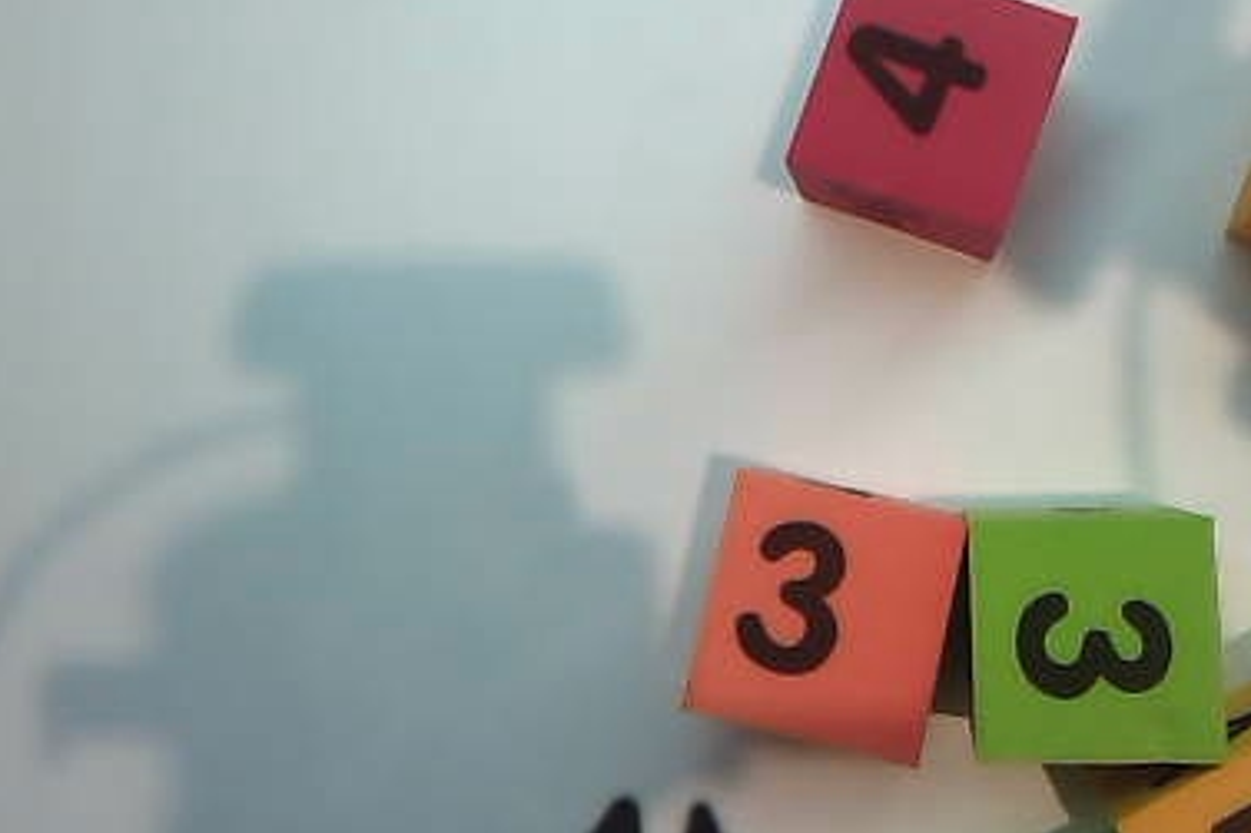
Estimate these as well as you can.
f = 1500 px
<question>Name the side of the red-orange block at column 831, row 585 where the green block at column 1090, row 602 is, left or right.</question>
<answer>Right.</answer>
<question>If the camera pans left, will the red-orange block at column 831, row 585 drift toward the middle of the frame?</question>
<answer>No.</answer>
